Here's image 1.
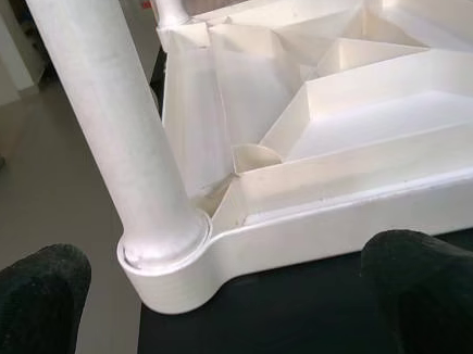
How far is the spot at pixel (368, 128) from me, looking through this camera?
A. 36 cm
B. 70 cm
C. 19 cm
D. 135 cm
A. 36 cm
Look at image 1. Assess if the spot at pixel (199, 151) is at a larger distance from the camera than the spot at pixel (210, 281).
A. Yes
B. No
A. Yes
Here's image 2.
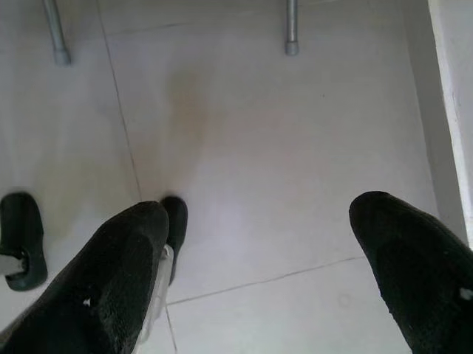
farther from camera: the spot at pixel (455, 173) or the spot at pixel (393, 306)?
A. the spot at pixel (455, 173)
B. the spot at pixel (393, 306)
A. the spot at pixel (455, 173)
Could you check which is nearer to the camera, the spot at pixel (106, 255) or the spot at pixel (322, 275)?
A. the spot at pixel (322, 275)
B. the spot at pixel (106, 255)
B. the spot at pixel (106, 255)
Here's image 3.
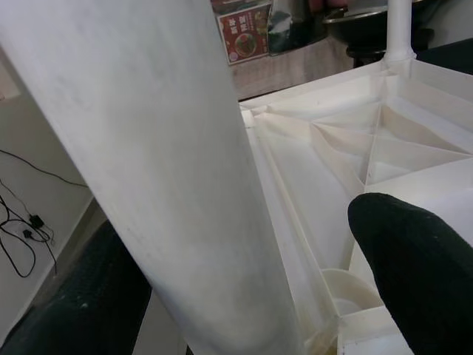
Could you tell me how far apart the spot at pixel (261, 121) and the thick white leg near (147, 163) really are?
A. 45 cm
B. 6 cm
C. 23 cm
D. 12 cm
A. 45 cm
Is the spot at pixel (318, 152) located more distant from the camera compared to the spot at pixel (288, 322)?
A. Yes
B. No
A. Yes
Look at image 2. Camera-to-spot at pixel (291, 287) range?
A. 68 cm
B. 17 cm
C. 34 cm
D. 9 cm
A. 68 cm
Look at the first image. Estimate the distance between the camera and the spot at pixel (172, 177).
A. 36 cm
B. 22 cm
B. 22 cm
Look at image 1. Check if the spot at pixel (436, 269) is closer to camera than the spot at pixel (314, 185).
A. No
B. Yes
B. Yes
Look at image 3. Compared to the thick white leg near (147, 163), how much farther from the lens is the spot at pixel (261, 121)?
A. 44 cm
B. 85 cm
A. 44 cm
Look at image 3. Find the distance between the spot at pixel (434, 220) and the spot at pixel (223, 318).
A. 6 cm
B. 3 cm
A. 6 cm
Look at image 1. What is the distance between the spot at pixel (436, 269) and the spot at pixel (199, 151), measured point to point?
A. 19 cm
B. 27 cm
B. 27 cm
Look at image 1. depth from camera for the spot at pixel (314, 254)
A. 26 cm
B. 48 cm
A. 26 cm
